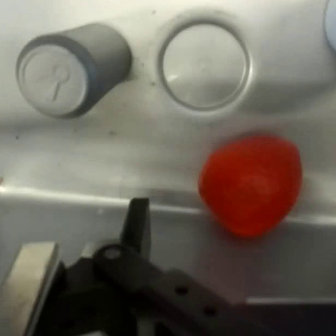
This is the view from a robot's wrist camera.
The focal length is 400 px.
Tell me how wide the round grey disc at (203, 65) is. (Unit: cm) Reply in plain English.
My estimate is 4.0 centimeters.
depth of the grey cylinder at (77, 71)
(Unit: cm) Reply in plain English.
Depth: 13.1 centimeters.
Could you tell me how far apart the round grey disc at (203, 65) and the grey cylinder at (77, 71) really are in cm? Reply in plain English.
Straight line: 6.8 centimeters.
